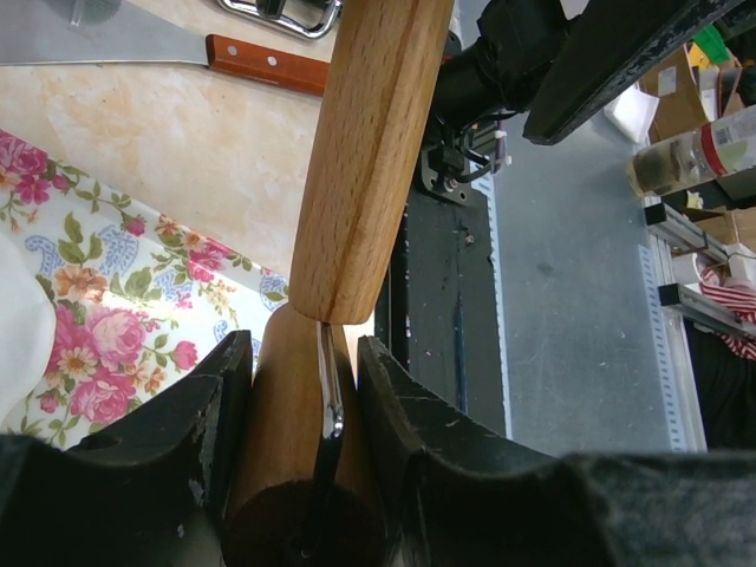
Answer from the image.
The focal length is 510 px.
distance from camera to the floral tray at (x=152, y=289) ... 0.282 meters
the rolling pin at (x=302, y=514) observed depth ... 0.086 meters
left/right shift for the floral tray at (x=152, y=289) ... 0.083 meters left
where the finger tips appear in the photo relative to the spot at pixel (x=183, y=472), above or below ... above
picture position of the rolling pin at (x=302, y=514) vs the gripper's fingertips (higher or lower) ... lower
